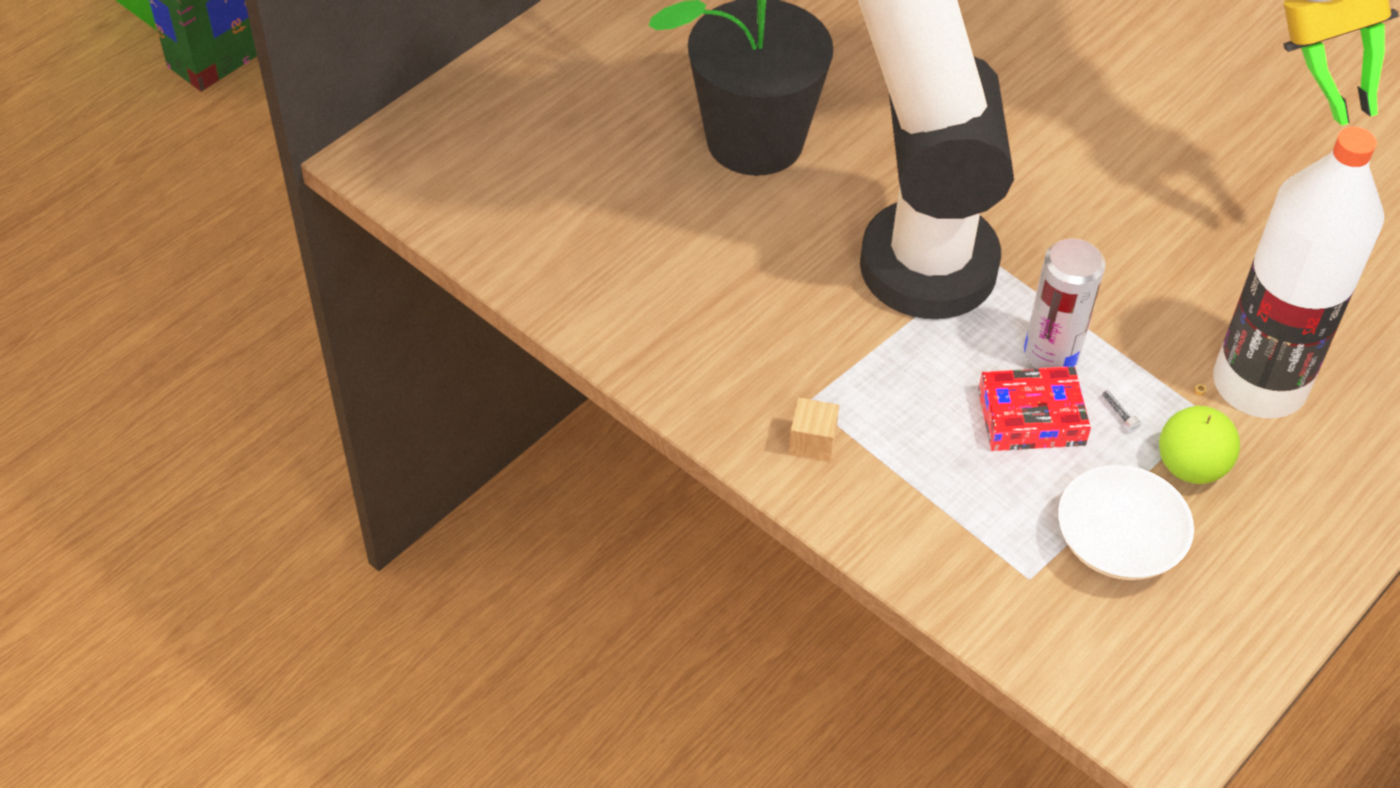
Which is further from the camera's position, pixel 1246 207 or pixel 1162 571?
pixel 1246 207

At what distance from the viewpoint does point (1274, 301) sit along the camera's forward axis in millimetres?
1649

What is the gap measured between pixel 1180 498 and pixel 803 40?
0.575 m

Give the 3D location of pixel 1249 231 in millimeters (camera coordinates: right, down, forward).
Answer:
(542, -160, 1901)

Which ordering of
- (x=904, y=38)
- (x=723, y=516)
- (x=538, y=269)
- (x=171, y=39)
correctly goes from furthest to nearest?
(x=171, y=39)
(x=723, y=516)
(x=538, y=269)
(x=904, y=38)

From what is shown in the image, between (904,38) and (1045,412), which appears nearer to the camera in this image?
(904,38)

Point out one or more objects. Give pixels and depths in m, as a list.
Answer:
- cube [813,429]: 1.695 m
- bottle [1301,280]: 1.615 m

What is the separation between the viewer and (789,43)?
186.9cm

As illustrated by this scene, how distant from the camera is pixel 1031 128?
1.984 m

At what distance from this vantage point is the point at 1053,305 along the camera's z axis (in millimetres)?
1713

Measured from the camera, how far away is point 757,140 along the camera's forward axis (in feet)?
6.178

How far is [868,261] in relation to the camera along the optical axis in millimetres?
1824

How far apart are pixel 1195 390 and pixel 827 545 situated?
0.386m

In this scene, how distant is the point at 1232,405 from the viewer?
176.7 centimetres

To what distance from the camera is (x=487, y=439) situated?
2.546 metres

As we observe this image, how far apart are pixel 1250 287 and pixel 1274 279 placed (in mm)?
42

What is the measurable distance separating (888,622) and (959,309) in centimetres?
33.1

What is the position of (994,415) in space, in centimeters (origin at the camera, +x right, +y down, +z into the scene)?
(26.3, 1.9, 172.0)
